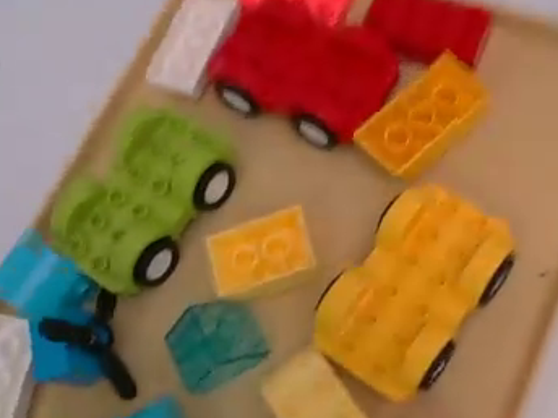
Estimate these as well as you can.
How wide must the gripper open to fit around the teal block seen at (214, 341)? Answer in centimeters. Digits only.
4.2
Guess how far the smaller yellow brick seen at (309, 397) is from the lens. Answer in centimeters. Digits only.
28.4
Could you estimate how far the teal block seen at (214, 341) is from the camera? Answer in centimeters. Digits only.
29.2
